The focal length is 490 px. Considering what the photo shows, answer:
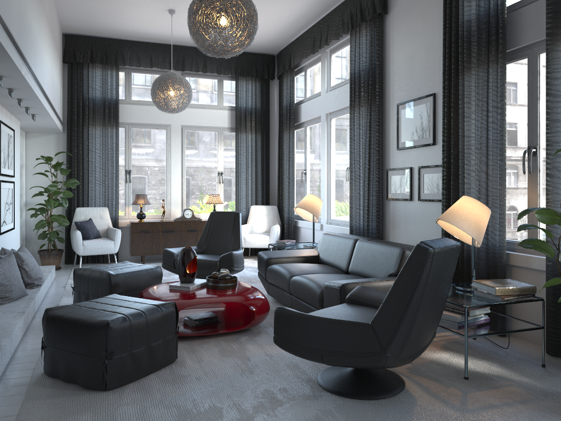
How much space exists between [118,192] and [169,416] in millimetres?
5328

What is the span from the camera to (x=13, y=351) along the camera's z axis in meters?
3.11

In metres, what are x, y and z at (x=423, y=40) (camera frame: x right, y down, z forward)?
(1.33, -1.40, 4.51)

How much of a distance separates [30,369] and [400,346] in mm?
2156

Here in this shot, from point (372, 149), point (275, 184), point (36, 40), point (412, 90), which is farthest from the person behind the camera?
point (275, 184)

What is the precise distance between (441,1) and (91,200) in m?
5.32

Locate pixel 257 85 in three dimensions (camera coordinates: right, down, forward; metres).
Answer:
(-0.38, -1.72, 7.91)

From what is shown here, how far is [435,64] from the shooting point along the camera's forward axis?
435 centimetres

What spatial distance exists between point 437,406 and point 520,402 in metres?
0.43

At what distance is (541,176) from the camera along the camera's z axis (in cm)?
336

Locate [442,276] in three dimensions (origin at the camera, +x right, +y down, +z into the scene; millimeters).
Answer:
(784, 410, 2343)

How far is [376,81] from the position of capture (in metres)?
5.14

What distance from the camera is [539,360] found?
3.01 metres

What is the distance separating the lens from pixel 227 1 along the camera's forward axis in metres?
3.27

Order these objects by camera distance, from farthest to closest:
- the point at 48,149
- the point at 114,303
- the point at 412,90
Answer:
the point at 48,149, the point at 412,90, the point at 114,303

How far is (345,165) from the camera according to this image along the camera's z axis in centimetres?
609

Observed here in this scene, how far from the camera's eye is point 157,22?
6501 millimetres

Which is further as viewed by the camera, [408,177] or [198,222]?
[198,222]

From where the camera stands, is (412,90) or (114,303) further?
(412,90)

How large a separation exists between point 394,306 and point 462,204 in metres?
1.19

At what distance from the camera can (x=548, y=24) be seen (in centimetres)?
311

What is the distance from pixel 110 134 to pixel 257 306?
4585mm

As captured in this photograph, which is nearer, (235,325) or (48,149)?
(235,325)
